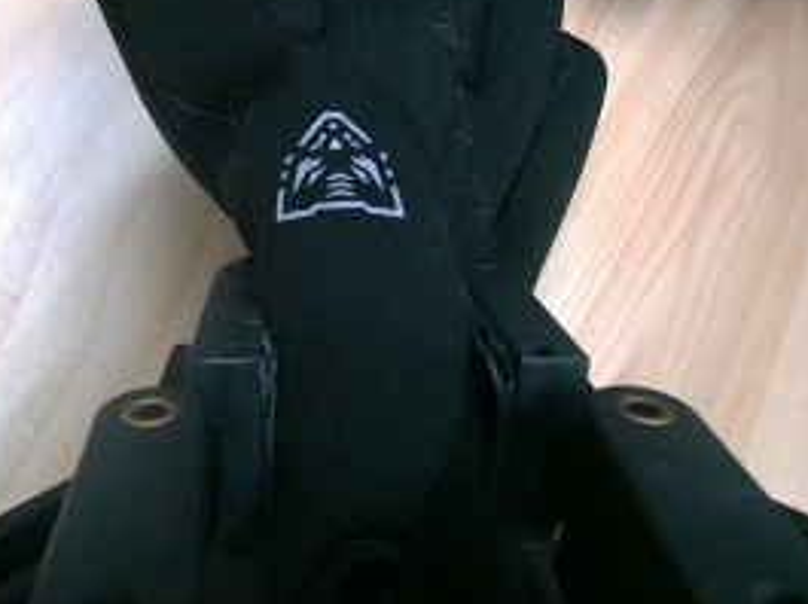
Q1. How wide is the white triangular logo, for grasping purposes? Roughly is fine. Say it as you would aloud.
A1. Fifteen millimetres.

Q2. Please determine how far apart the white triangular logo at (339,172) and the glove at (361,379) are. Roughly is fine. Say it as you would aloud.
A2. Twenty-nine millimetres.

